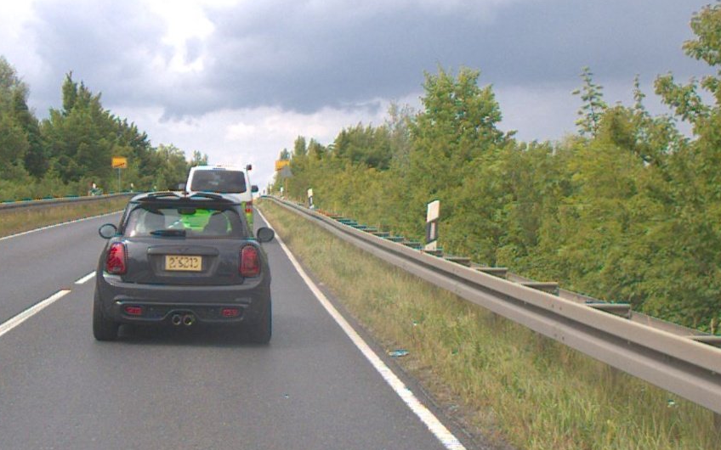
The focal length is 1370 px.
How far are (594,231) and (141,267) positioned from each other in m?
7.32

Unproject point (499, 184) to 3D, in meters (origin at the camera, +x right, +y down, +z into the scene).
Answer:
(2.18, -0.61, 22.21)

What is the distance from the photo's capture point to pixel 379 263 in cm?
2272

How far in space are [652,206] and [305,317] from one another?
4.71 meters

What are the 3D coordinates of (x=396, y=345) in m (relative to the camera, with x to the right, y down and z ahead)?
(0.34, 1.12, 13.51)

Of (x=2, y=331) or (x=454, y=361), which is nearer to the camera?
(x=454, y=361)

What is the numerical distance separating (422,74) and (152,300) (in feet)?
74.2

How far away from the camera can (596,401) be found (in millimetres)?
9333

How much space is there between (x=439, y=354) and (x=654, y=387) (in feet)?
10.7

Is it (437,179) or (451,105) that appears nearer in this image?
(437,179)

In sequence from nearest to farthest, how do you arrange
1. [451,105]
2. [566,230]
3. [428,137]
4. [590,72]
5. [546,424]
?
[546,424], [566,230], [590,72], [428,137], [451,105]

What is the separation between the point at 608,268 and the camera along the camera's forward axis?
14.8 metres

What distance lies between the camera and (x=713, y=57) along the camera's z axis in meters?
12.4

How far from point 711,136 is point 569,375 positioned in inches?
109

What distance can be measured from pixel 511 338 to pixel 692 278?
5.85 feet

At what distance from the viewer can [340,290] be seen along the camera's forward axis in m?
20.4

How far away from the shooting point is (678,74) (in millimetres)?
12969

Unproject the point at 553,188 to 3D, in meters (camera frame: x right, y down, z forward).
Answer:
(2.74, -0.51, 20.09)

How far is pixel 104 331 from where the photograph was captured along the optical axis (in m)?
12.8

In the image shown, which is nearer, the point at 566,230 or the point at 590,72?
the point at 566,230

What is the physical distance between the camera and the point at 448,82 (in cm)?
3440

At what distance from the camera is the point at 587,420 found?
28.4 feet

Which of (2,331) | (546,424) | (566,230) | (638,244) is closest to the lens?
(546,424)
